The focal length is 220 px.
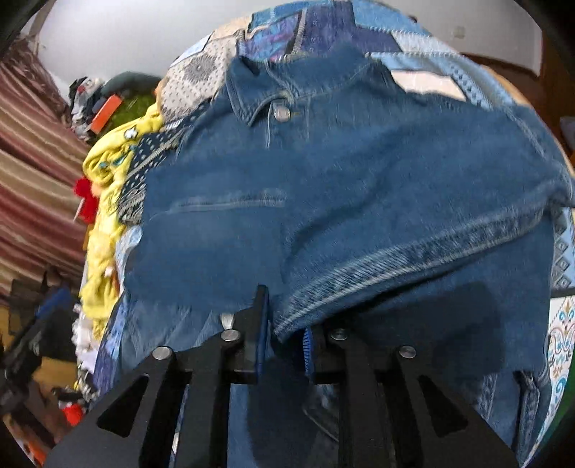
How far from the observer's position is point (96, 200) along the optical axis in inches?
19.49

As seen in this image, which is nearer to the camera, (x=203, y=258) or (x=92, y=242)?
(x=203, y=258)

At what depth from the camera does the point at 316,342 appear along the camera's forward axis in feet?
0.247

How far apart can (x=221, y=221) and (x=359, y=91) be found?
0.615 feet

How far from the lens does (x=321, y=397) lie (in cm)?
8.9

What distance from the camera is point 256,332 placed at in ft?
0.260

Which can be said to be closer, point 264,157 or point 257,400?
point 257,400

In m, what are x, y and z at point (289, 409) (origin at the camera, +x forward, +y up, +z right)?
(0.089, -0.088, 0.004)

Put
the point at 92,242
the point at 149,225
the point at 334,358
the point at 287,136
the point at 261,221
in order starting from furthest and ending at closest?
the point at 92,242
the point at 149,225
the point at 287,136
the point at 261,221
the point at 334,358

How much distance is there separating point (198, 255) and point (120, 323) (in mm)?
252

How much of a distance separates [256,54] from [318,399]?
1.851 feet

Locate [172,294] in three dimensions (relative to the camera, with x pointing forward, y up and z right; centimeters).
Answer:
(17.9, -5.1, -9.7)

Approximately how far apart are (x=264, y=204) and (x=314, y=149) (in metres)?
0.064

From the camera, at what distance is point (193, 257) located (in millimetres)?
186

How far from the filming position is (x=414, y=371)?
5.2cm

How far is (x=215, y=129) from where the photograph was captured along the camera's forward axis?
25.3 cm

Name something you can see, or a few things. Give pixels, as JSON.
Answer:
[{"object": "denim jacket", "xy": [359, 187]}]

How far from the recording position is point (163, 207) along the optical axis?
0.253 meters
